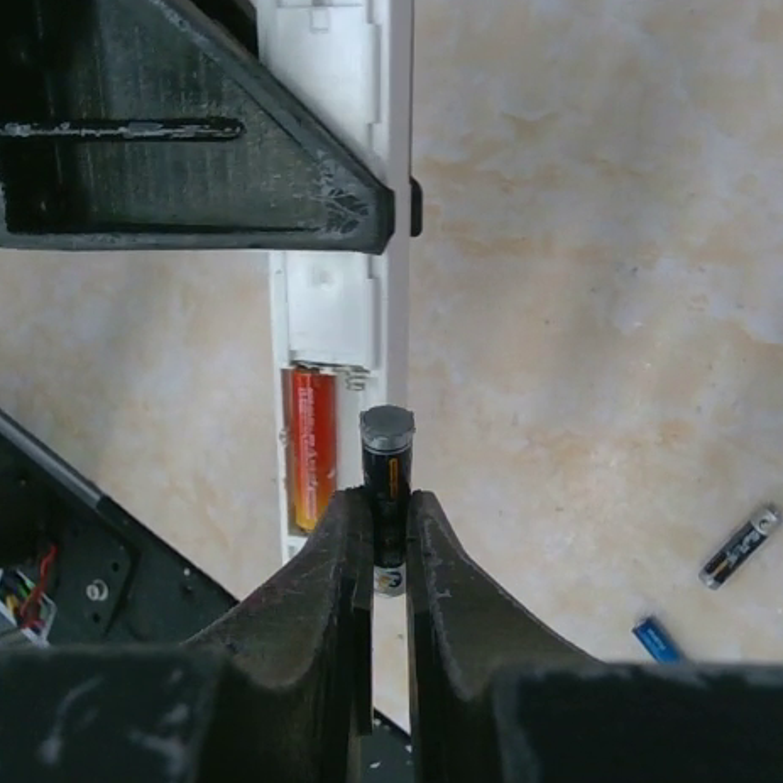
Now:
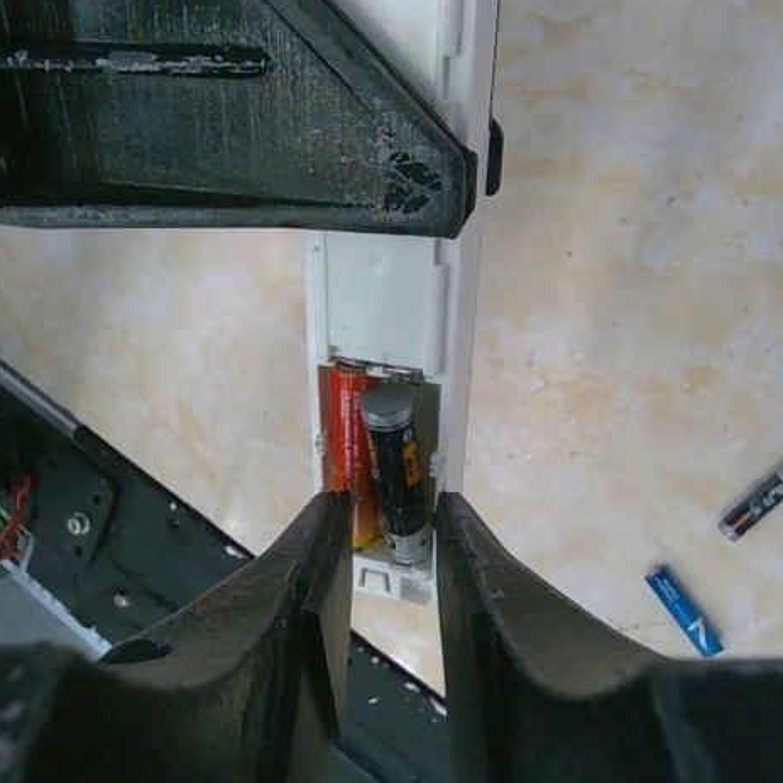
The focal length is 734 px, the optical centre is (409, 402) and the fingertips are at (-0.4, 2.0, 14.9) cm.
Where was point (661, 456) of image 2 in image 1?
[641, 509]
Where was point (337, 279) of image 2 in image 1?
[295, 295]
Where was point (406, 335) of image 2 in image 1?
[350, 338]
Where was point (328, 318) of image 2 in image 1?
[288, 327]
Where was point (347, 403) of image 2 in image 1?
[303, 398]
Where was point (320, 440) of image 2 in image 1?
[283, 434]
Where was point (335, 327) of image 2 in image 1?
[294, 334]
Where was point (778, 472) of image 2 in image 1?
[751, 520]
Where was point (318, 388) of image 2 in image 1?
[281, 389]
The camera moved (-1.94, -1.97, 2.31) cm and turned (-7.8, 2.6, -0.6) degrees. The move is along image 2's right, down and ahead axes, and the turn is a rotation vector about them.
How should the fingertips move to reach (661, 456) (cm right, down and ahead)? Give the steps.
In image 1: (641, 509)
Lens distortion: small
Without the rotation = (641, 509) rotated by (7.8, -2.6, 0.6) degrees = (602, 410)
Parallax in x = 602 - 661 = -59 px
Pixels from centre = 602 - 409 = 193 px
Depth = (focal length × move right - pixels from centre × move ahead) / parallax = (734 × (-1.94) - 193 × 2.31) / (-59) = (-1423.96 - 445.83) / (-59) = -1869.79 / (-59) = 31.7 cm
Right of the camera = (x - centre x) × depth / focal length = (661 - 409) × 31.7 / 734 = 10.9 cm
Down from the camera = (y - centre y) × depth / focal length = (456 - 402) × 31.7 / 734 = 2.3 cm
From the fingertips = (right, down, depth) - fingertips = (10.9, 2.3, 31.7) - (-0.4, 2.0, 14.9) = (11.3, 0.3, 16.8) cm
Would closing now pinch that exact spot? no
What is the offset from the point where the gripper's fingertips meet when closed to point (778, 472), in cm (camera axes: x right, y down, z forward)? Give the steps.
In image 1: (751, 520)
Lens distortion: small
Without the rotation = (751, 520) rotated by (7.8, -2.6, 0.6) degrees = (707, 421)
Parallax in x = 707 - 778 = -71 px
Pixels from centre = 707 - 409 = 298 px
Depth = (focal length × move right - pixels from centre × move ahead) / parallax = (734 × (-1.94) - 298 × 2.31) / (-71) = (-1423.96 - 688.38) / (-71) = -2112.34 / (-71) = 29.8 cm
Right of the camera ≈ 15.2 cm
Down from the camera ≈ 2.9 cm
From the fingertips = (right, down, depth) - fingertips = (15.2, 2.9, 29.8) - (-0.4, 2.0, 14.9) = (15.6, 0.9, 14.9) cm
Would closing now pinch that exact spot? no
